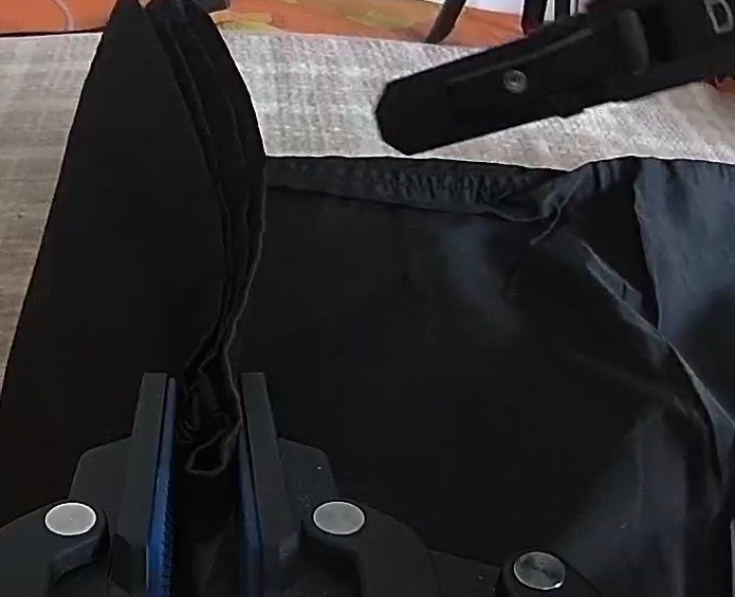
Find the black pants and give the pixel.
(428, 347)
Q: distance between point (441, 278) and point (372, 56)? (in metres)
0.187 m
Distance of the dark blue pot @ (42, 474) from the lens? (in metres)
no dark blue pot in this image
